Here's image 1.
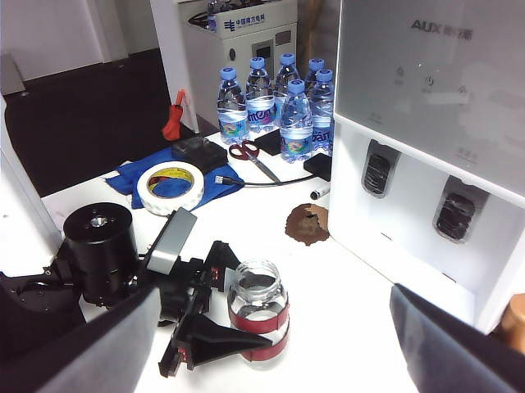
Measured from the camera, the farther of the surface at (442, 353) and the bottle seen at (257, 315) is the bottle seen at (257, 315).
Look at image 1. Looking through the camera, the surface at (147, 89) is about 319.8 centimetres away.
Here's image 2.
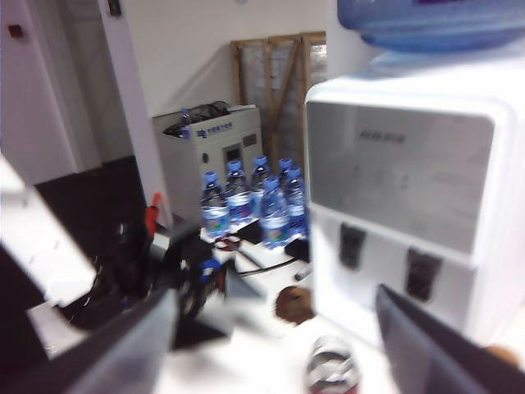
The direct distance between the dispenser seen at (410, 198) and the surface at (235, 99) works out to 244.8 centimetres.
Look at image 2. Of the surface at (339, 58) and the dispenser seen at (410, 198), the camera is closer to the dispenser seen at (410, 198).
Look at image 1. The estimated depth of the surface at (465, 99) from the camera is 32.2 centimetres.
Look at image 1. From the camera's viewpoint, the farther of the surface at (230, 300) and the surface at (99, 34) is the surface at (99, 34).
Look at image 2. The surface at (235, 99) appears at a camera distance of 273.4 centimetres.
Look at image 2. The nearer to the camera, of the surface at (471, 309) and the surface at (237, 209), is the surface at (471, 309).
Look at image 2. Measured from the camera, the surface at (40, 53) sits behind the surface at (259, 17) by 60.2 centimetres.
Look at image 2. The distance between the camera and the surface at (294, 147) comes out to 255.2 centimetres.
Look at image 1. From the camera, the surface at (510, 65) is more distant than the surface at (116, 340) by 20.0 centimetres.
